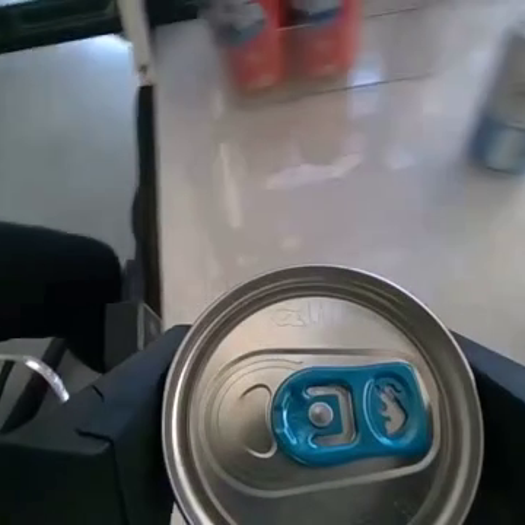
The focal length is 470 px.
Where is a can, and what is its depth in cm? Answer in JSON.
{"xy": [323, 428], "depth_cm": 7.5}
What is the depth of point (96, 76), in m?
1.965
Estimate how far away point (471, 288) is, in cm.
36.4
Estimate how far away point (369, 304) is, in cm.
8.5
